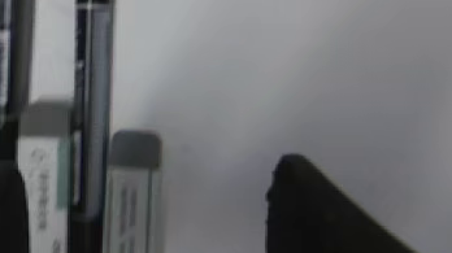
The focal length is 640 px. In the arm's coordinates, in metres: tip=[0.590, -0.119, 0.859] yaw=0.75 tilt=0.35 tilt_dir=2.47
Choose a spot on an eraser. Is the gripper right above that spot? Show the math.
Eraser: pixel (131, 238)
Where the gripper would land: (160, 140)
Error right in the image: about -0.008 m
Error up in the image: about -0.028 m
Image right, in the arm's axes = (cos(yaw), sin(yaw)) = (cos(0.75), sin(0.75)) = (0.732, 0.682)
Image up, in the arm's axes = (-sin(yaw), cos(yaw)) = (-0.682, 0.732)
Move = error right * image right + error up * image up = -0.008 * (0.732, 0.682) + (-0.028) * (-0.682, 0.732) = (0.013, -0.026) m
Goal = tip + move = (0.590, -0.119) + (0.013, -0.026) = (0.603, -0.145) m
Distance to move = sqrt(0.013^2 + (-0.026)^2) = 0.029 m
Lined up (within 0.02 m)? 0.029 >= 0.02, so no
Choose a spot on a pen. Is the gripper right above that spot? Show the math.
Pen: pixel (88, 24)
Where the gripper would land: (160, 140)
Error right in the image: about -0.022 m
Error up in the image: about 0.035 m
Image right, in the arm's axes = (cos(yaw), sin(yaw)) = (cos(0.75), sin(0.75)) = (0.732, 0.682)
Image up, in the arm's axes = (-sin(yaw), cos(yaw)) = (-0.682, 0.732)
Move = error right * image right + error up * image up = -0.022 * (0.732, 0.682) + 0.035 * (-0.682, 0.732) = (-0.040, 0.011) m
Goal = tip + move = (0.590, -0.119) + (-0.040, 0.011) = (0.550, -0.108) m
Distance to move = sqrt((-0.040)^2 + 0.011^2) = 0.041 m
Lined up (within 0.02 m)? 0.041 >= 0.02, so no
